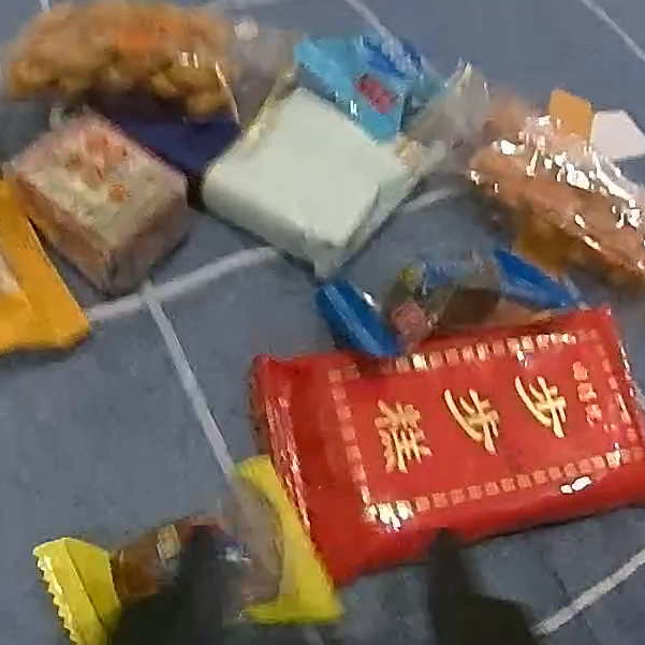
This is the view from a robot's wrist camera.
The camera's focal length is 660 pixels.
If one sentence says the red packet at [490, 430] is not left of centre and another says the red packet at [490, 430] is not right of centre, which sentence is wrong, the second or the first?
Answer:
the second
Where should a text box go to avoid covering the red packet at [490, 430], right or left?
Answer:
left
